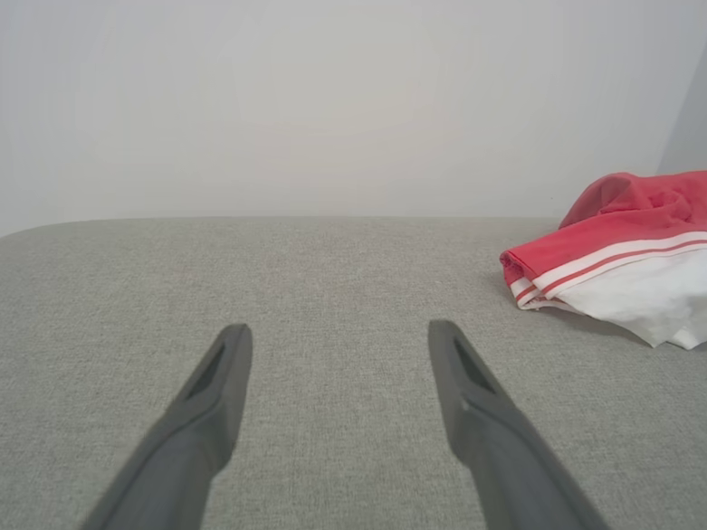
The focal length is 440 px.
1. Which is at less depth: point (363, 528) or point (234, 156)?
Point (363, 528)
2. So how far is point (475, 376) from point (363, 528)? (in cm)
Roughly 14.4 centimeters
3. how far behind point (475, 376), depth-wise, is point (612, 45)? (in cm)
Roughly 55.6 centimeters
